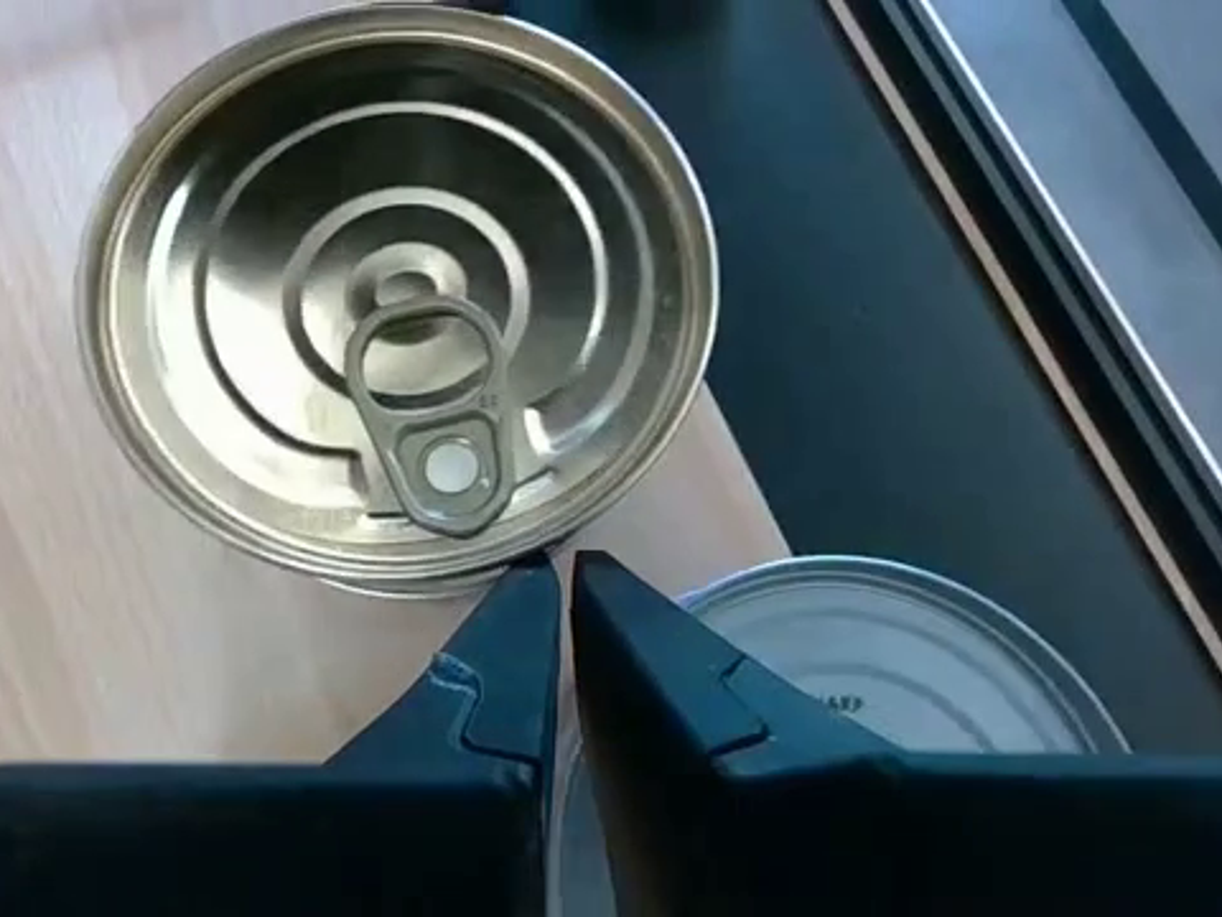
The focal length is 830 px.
What's the grasp width for the gold-lidded tin? Report lengths in mm. A rough figure will do. Answer in JSON.
Answer:
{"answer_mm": 89}
